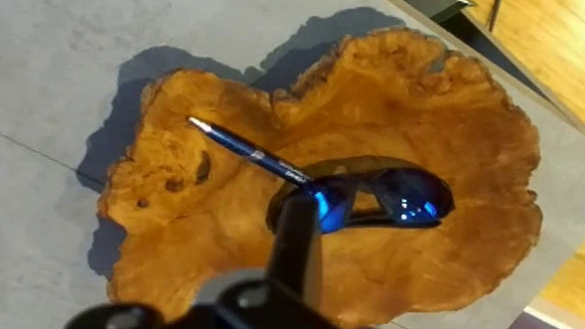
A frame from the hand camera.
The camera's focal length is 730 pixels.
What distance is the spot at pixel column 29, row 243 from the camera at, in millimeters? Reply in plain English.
From the viewpoint of this photo, the spot at pixel column 29, row 243 is 561 mm away.
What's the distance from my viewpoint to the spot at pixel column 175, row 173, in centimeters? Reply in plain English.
The spot at pixel column 175, row 173 sits 50.1 cm from the camera.
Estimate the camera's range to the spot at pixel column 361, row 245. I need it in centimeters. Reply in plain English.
In this image, the depth of the spot at pixel column 361, row 245 is roughly 56.2 cm.
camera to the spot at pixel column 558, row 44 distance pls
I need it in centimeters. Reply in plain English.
The spot at pixel column 558, row 44 sits 145.9 cm from the camera.
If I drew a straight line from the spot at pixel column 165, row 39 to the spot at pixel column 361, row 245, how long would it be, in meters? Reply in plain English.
The vector from the spot at pixel column 165, row 39 to the spot at pixel column 361, row 245 has a length of 0.210 m.
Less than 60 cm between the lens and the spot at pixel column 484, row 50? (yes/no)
no
